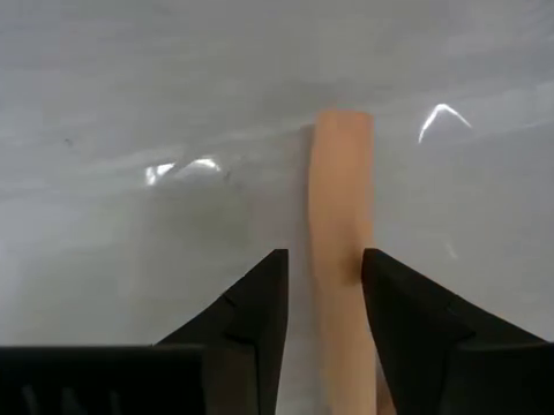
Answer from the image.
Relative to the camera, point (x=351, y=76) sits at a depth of 15 cm.
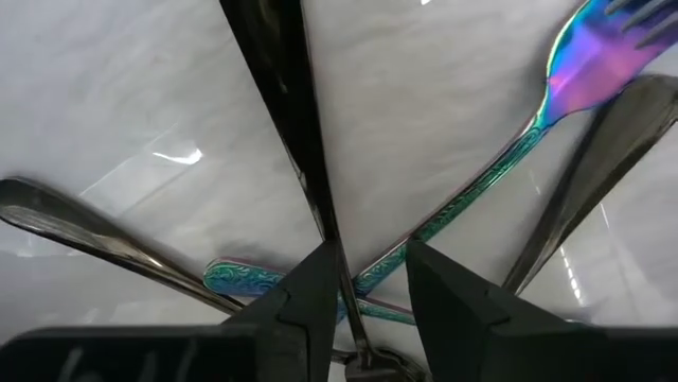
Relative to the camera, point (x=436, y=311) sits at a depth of 8 cm.
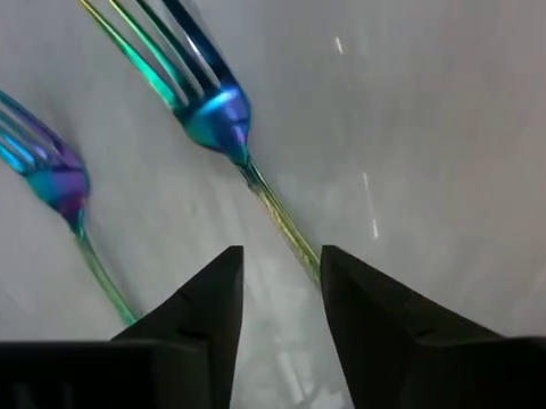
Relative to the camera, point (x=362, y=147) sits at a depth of 15 cm.
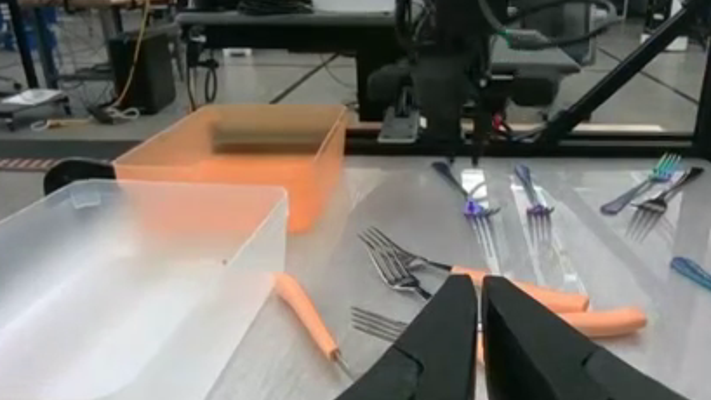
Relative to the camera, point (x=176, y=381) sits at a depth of 31 cm.
